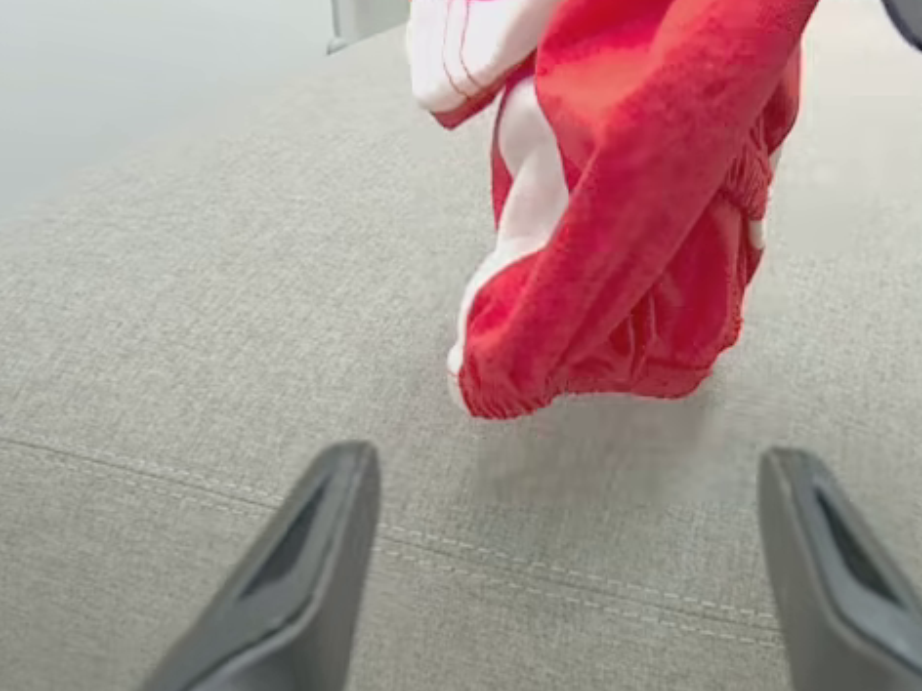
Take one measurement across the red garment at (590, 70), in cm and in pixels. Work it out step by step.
Physical size ≈ 10.6 cm
Edges: (408, 40), (796, 105)
Size in pixels = sqrt((796 - 408)^2 + (105 - 40)^2) = 393 px
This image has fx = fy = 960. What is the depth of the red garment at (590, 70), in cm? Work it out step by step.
Distance = focal length * physical size / size in pixels = 960 * 10.6 / 393 = 25.9 cm
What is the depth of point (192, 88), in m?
1.03
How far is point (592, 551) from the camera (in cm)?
31.6
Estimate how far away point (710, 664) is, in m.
0.30
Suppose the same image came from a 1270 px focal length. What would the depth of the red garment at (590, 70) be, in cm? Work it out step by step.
Distance = focal length * physical size / size in pixels = 1270 * 10.6 / 393 = 34.3 cm
